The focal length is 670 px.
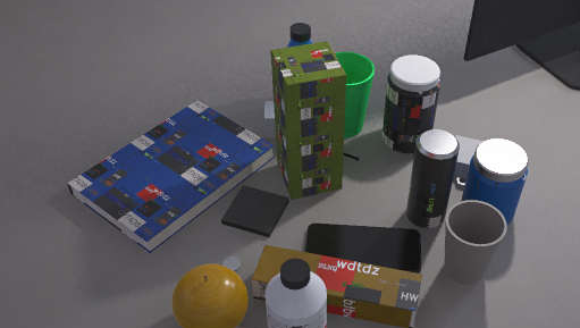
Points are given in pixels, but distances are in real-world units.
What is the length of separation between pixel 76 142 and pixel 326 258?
1.428 feet

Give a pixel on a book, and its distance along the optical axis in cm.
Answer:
(171, 174), 93.0 cm

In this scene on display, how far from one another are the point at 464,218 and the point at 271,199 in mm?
261

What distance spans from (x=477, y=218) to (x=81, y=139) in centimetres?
58.2

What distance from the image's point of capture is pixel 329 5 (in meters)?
1.278

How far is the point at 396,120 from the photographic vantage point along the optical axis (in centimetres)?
94.1

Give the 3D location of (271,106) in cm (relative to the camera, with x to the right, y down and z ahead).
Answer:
(-2.5, -8.5, 100.4)

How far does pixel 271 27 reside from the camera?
122.5 centimetres

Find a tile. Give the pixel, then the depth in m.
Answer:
(255, 211), 0.896 m

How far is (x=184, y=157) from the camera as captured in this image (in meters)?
0.954

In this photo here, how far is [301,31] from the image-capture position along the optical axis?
96.3 centimetres

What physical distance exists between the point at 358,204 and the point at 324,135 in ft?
0.387

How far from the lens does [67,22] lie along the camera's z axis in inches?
48.98

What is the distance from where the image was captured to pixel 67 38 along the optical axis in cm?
120.8

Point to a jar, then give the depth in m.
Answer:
(497, 175), 0.800 m

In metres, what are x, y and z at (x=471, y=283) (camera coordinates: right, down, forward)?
(0.224, 0.147, 0.806)

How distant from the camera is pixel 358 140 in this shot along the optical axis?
3.297ft
